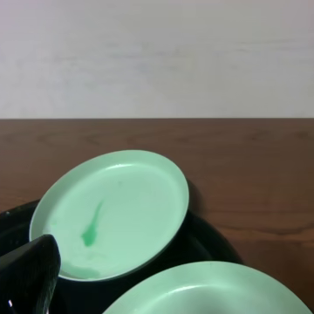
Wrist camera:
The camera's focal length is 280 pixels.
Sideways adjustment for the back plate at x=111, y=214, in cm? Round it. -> 10 centimeters left
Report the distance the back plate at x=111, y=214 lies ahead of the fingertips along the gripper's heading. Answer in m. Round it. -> 0.20 meters
